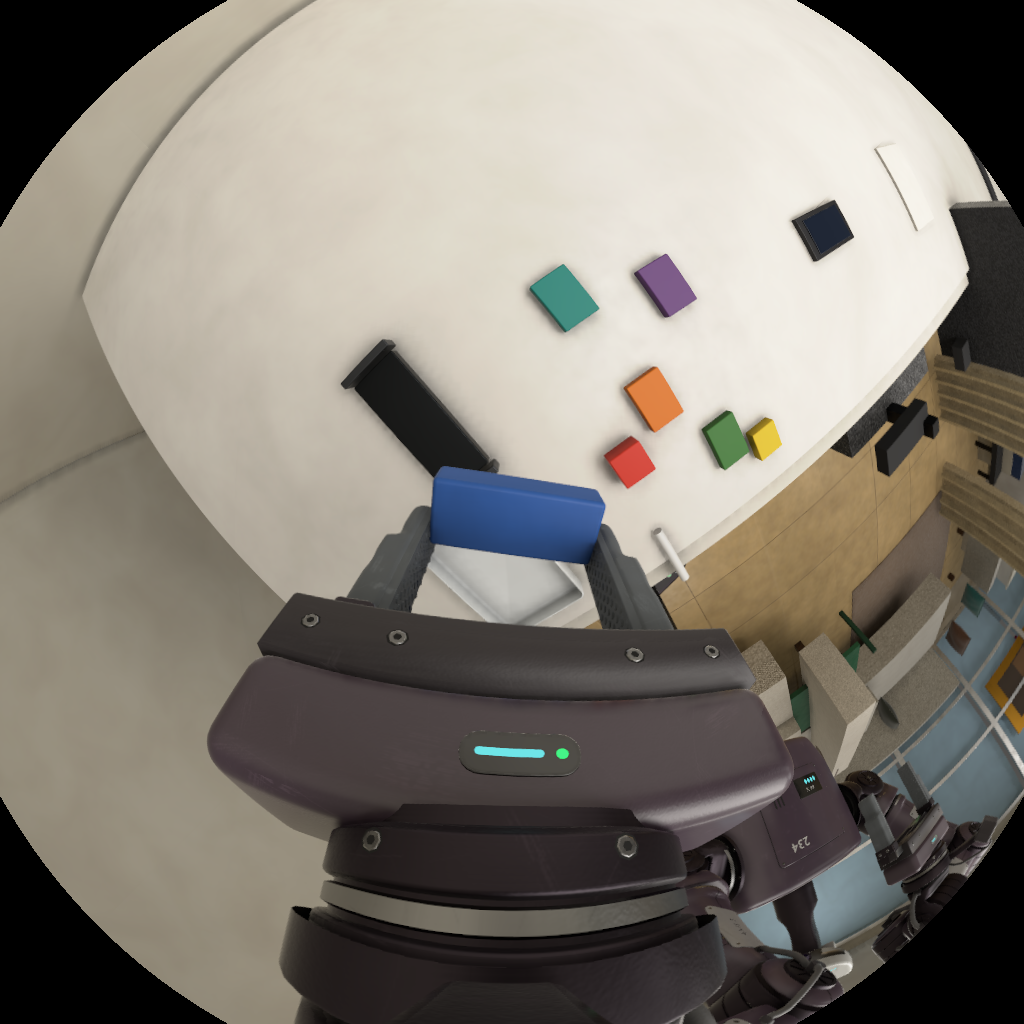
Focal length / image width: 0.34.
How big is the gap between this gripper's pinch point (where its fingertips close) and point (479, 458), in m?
0.316

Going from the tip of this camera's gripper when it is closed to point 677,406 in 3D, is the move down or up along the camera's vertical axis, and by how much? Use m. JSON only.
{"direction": "up", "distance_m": 0.155}

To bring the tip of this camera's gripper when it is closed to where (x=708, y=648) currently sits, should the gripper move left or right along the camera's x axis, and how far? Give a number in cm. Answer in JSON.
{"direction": "right", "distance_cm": 4.7}

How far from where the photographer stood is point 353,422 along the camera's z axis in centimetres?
46.5

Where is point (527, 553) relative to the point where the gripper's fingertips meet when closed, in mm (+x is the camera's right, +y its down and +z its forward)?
(7, 7, -17)

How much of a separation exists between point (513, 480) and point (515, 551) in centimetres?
3.0

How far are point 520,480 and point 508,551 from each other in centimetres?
3.0

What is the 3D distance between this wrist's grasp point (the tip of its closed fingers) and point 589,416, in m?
0.346

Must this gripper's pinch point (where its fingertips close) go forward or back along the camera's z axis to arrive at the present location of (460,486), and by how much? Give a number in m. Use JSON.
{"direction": "back", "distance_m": 0.029}

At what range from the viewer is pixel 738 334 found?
0.399 m

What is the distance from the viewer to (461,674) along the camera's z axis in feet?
0.200

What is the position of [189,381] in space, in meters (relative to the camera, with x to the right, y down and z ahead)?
(-0.586, -0.237, 0.419)

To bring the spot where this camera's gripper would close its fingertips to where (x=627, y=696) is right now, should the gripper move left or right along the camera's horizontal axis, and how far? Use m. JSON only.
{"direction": "right", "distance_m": 0.023}

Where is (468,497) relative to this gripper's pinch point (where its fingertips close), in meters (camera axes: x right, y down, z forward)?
(-0.017, -0.016, -0.027)

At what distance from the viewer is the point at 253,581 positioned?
127.6cm

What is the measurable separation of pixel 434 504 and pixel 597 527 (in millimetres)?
67

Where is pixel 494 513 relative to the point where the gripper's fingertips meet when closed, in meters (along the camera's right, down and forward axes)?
(-0.007, -0.009, -0.024)

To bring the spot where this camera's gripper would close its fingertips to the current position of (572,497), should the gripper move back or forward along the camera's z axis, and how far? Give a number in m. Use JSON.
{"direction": "back", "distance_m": 0.025}

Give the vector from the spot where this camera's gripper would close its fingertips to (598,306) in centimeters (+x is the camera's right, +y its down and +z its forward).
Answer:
(11.3, -27.8, 23.4)

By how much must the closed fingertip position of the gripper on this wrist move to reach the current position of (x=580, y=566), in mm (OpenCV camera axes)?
(111, 78, 398)
